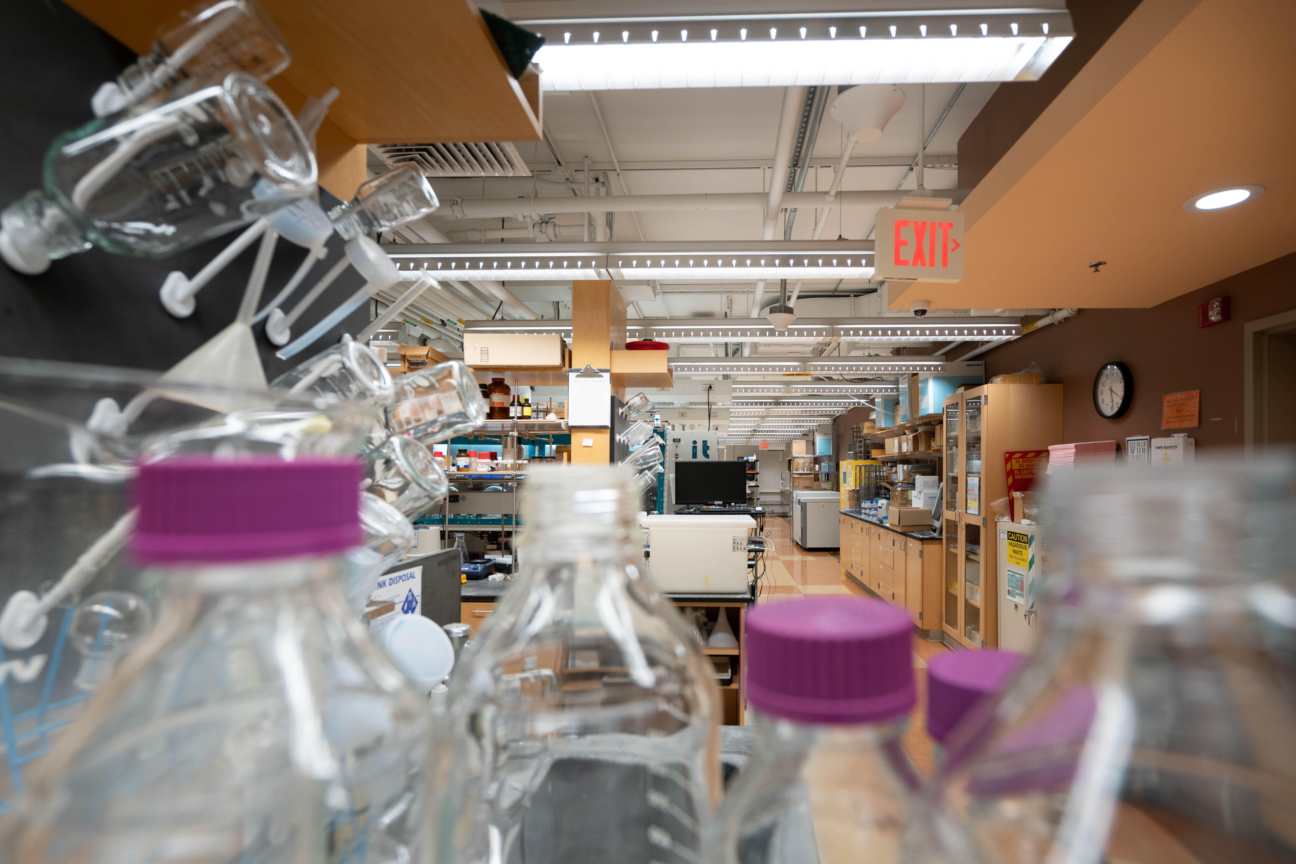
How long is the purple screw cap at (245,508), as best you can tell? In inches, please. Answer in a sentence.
In real life, the purple screw cap at (245,508) is about 2.1 inches long.
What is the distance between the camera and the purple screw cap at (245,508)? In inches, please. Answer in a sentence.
The depth of the purple screw cap at (245,508) is 6.8 inches.
